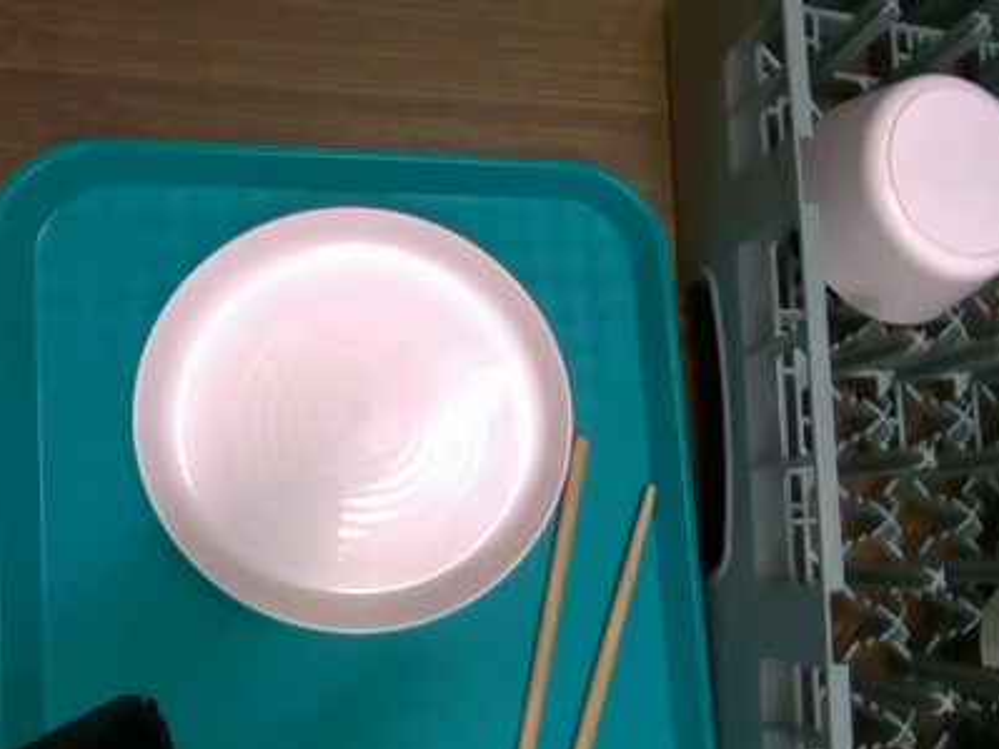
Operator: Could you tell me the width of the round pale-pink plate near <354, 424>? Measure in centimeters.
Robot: 18.7 cm.
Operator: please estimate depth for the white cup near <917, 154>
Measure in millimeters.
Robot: 362 mm.
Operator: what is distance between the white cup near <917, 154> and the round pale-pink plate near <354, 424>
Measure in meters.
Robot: 0.281 m.
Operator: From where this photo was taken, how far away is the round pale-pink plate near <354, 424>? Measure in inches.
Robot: 14.5 in.
